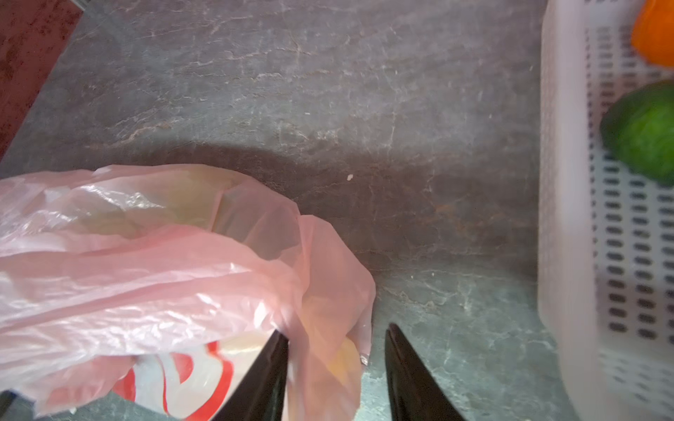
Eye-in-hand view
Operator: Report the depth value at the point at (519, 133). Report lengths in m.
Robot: roughly 0.224 m
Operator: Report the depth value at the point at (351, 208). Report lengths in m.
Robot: roughly 0.248 m
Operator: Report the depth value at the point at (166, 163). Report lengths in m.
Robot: roughly 0.330 m
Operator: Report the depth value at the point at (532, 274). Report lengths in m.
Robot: roughly 0.194 m
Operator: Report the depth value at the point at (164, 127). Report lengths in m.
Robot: roughly 0.351 m
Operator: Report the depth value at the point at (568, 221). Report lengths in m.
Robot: roughly 0.109 m
